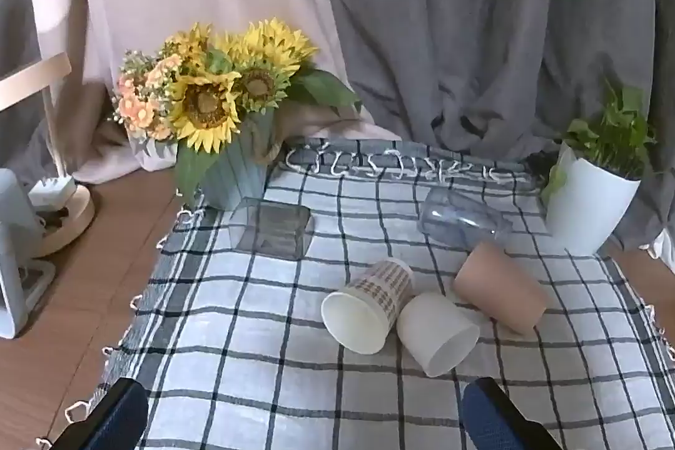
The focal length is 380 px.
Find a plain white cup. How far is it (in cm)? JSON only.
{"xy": [437, 333], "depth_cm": 32.9}
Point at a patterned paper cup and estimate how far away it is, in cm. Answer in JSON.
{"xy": [368, 305], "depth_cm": 34.3}
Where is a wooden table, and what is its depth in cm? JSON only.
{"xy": [15, 366], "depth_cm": 36.8}
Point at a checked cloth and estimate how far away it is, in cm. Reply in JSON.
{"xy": [297, 410], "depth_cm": 34.1}
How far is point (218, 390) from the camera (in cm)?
35.5
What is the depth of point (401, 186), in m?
0.611
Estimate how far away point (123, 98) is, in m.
0.377
